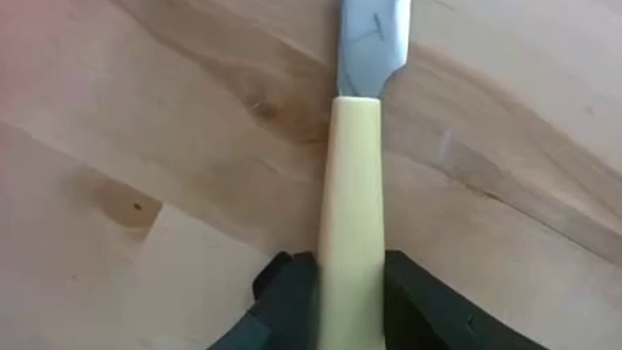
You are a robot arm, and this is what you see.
The distance between the lens and the spot at pixel (17,242) is ninety-four millimetres.
The distance separating the spot at pixel (284,129) and the spot at pixel (602,249) is roughly seventy-seven millimetres.
The estimated distance from the spot at pixel (73,92) to the spot at pixel (17,242) is thirty-three millimetres.
From the look of it, the spot at pixel (487,287) is one hundred two millimetres from the camera.
